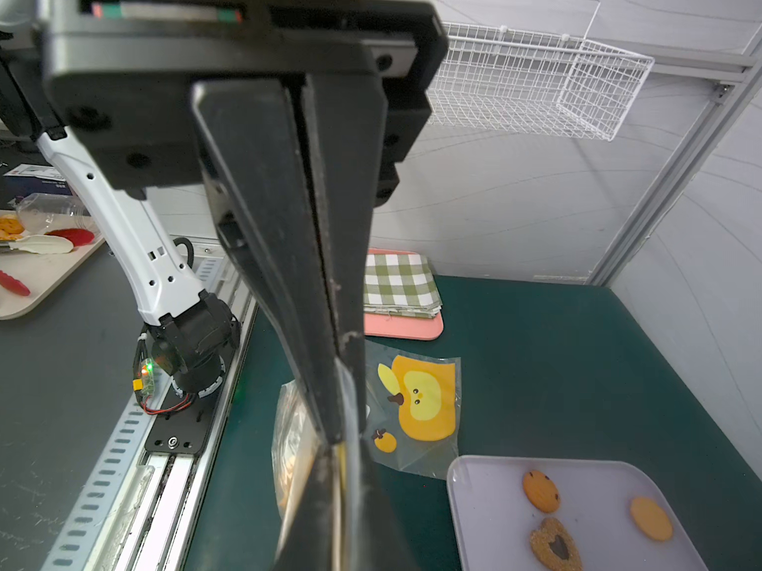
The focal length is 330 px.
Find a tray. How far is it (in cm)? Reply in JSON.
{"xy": [496, 516], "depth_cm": 39.6}
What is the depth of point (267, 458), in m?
0.421
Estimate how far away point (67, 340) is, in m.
0.514
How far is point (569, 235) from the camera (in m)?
0.684
